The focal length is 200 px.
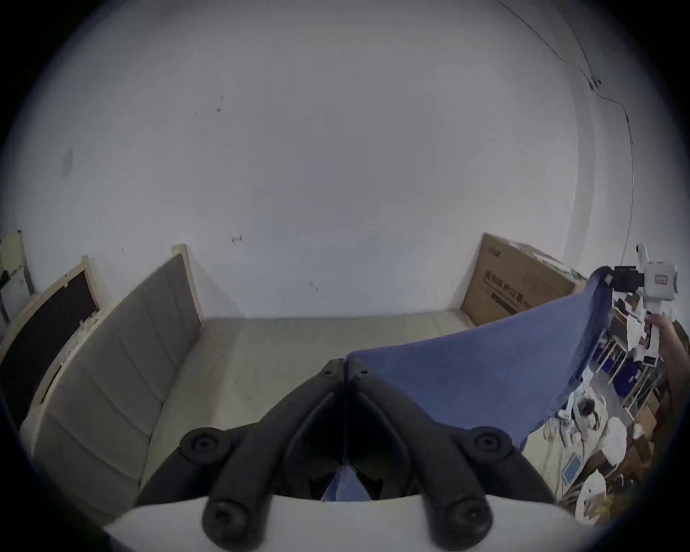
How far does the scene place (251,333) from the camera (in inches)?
32.73

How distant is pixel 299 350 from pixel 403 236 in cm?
66.9

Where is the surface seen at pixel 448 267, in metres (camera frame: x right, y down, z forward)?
(0.557, -0.049, 1.015)

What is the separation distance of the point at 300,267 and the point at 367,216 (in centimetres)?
36.1

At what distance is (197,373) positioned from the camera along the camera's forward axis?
58.3cm

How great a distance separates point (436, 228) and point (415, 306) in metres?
0.442

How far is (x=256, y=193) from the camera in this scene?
704 millimetres

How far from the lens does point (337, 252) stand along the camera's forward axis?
87.5 cm

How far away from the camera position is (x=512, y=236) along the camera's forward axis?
39.51 inches

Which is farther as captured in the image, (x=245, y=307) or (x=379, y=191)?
(x=245, y=307)

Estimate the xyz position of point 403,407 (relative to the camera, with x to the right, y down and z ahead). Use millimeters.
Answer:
(22, 50, 65)

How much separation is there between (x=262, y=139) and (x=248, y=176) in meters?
0.157

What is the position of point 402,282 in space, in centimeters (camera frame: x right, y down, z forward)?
(28.7, 2.6, 100.2)

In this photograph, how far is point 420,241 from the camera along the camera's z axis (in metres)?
0.918

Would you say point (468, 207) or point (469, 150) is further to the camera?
point (468, 207)

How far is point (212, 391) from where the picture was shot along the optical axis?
1.752ft

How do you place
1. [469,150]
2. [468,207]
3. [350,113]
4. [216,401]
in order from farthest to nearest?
[468,207]
[469,150]
[350,113]
[216,401]

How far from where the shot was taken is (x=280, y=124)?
60.0 cm

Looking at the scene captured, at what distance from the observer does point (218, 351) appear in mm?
703

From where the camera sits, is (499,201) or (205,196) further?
(499,201)

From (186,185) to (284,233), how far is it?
0.488 m

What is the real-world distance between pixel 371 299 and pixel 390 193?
0.515m

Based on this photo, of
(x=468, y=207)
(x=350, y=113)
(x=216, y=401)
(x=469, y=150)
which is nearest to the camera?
(x=216, y=401)
